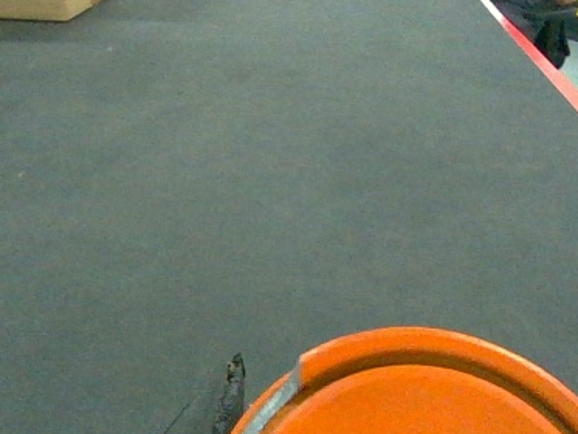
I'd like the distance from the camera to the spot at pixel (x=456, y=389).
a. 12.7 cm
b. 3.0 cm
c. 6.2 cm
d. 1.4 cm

c.

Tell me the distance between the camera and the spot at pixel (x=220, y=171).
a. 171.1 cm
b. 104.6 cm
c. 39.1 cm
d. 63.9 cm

d.

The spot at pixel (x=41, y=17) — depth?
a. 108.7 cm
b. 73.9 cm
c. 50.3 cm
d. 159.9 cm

a.

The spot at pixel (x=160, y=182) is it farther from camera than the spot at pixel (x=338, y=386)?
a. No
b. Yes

b.

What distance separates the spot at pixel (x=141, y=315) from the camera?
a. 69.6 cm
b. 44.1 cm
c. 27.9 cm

b.

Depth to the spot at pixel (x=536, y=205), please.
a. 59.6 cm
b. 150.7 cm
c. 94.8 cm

a.

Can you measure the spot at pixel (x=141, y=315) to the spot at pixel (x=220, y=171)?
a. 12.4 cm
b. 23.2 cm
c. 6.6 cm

b.

